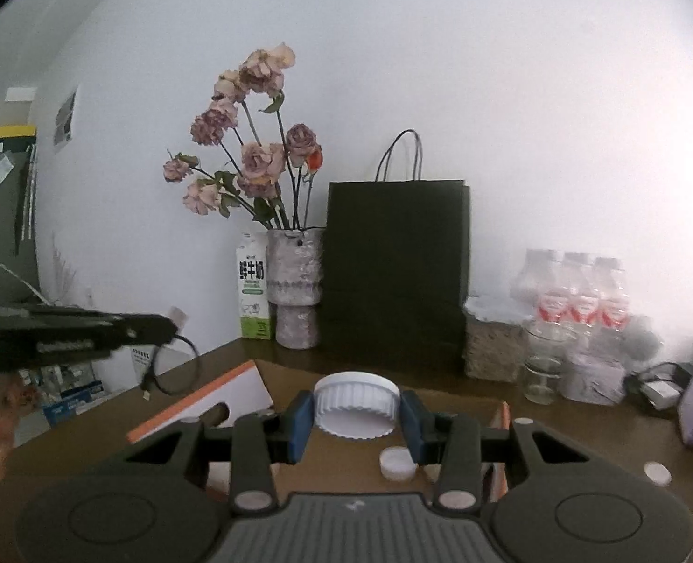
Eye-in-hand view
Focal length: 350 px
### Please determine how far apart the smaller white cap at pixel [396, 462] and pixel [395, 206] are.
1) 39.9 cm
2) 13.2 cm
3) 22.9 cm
1)

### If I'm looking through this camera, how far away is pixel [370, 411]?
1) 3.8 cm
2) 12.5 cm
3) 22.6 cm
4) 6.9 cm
2)

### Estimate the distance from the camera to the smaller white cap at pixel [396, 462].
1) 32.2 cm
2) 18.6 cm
1)

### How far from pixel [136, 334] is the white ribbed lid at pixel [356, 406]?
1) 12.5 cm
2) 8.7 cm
1)

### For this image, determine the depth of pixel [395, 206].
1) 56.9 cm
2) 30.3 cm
1)

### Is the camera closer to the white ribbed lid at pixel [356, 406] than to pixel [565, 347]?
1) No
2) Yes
2)

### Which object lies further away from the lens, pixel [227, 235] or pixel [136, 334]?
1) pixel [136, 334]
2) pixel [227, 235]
2)

